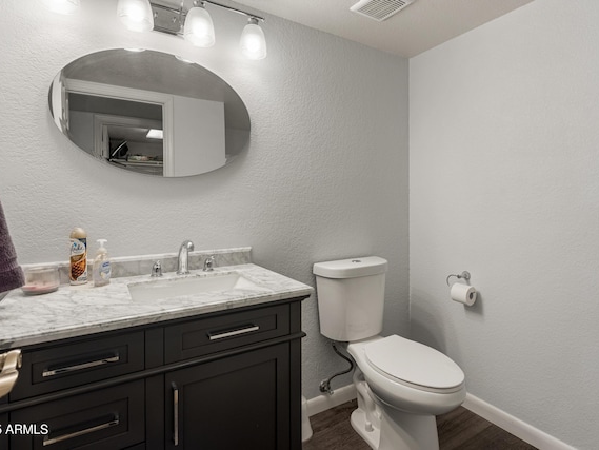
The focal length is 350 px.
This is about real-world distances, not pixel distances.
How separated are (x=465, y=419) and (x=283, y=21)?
2348 millimetres

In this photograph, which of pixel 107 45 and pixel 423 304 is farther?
pixel 423 304

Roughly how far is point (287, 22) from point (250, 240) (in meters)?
1.16

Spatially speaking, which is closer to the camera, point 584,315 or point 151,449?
point 151,449

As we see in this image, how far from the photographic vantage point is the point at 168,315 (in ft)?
3.42

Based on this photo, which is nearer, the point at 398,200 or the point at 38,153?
the point at 38,153

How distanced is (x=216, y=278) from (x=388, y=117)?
1.49 metres

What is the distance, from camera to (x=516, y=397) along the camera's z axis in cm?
180

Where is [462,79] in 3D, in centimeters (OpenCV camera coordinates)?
(94, -84, 201)

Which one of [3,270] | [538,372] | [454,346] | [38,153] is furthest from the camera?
[454,346]

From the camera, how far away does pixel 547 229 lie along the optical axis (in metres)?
1.65

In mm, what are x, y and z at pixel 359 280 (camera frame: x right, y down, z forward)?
(317, 293, 1859)

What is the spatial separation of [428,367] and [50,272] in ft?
5.04

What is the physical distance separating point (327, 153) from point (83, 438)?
162cm

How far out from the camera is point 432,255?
7.31 ft

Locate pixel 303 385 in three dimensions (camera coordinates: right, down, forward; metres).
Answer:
(0.02, 0.89, 1.96)

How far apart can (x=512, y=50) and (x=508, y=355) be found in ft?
5.16

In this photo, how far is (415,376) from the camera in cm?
145

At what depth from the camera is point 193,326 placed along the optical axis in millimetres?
1099

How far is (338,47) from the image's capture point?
6.70 ft

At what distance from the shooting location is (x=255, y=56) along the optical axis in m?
1.66

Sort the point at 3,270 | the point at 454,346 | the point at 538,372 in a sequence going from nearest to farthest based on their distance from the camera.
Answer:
the point at 3,270
the point at 538,372
the point at 454,346

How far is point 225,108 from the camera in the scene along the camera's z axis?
66.4 inches
